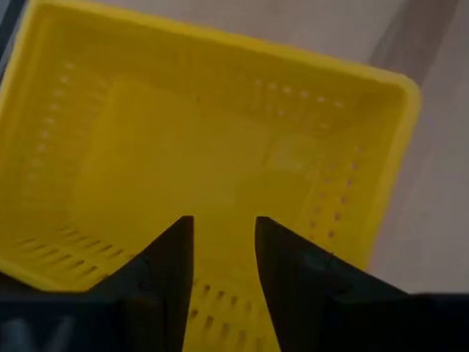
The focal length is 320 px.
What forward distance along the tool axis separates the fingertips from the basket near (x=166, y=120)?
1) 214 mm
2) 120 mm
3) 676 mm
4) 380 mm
2) 120 mm
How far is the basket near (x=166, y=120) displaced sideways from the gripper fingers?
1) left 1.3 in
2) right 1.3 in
1) left 1.3 in
